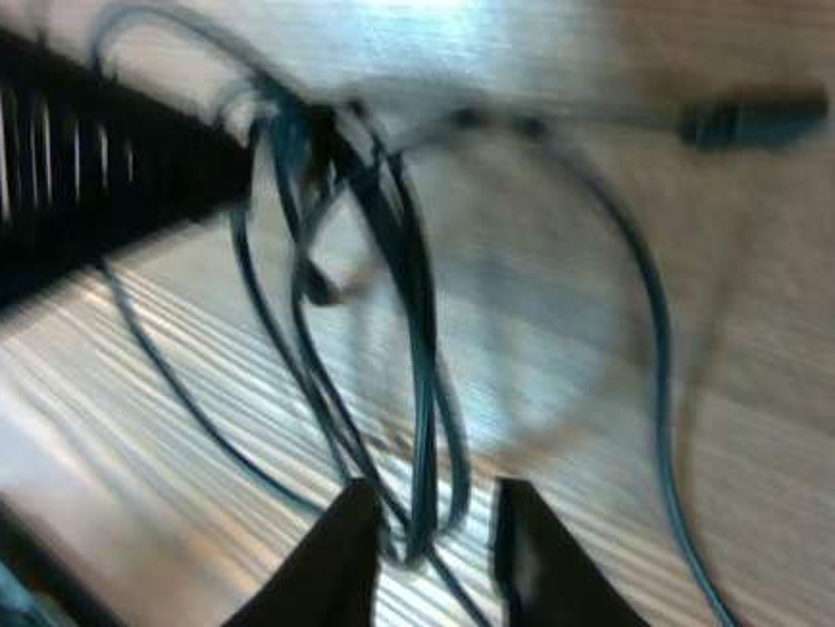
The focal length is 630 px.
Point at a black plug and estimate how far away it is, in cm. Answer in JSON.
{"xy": [755, 118], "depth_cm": 13.4}
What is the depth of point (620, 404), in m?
0.16
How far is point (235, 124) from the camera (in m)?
0.23
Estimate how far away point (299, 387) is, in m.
0.24
